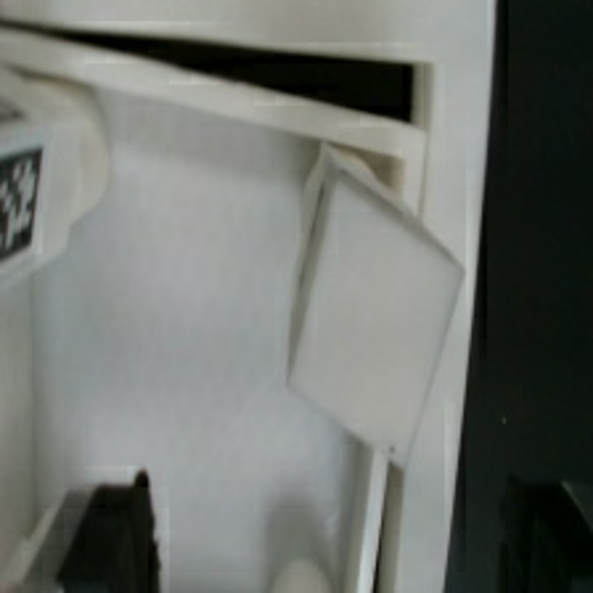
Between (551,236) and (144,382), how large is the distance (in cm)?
18.8

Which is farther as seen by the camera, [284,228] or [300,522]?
[300,522]

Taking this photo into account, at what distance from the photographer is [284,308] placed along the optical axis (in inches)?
7.52

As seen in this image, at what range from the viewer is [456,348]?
0.163 meters

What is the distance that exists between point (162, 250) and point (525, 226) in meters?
0.160

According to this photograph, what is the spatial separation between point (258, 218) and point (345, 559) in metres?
0.105

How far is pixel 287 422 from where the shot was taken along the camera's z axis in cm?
19.9

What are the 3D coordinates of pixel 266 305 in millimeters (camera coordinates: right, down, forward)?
(-16, 3, 191)

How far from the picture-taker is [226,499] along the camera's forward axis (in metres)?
0.206

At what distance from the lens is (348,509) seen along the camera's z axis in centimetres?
20.5

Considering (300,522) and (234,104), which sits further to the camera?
(300,522)

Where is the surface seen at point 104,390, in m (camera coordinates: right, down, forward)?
(-0.093, 0.026, 0.198)

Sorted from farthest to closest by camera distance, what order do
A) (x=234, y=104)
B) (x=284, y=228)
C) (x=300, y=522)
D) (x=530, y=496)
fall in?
(x=300, y=522) > (x=284, y=228) > (x=234, y=104) > (x=530, y=496)

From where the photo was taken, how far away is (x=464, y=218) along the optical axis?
0.512 ft

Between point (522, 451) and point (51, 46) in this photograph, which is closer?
point (51, 46)

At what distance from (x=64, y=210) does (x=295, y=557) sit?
5.34 inches

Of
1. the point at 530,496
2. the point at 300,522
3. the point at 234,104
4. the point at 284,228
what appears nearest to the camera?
the point at 530,496

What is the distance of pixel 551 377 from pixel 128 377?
7.75 inches

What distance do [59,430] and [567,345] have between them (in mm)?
239

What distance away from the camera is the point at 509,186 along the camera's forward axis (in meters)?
0.182

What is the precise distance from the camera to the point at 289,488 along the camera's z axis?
0.669ft

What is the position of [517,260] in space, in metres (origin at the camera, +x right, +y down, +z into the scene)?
(0.096, -0.008, 0.186)

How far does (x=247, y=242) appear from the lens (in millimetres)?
187
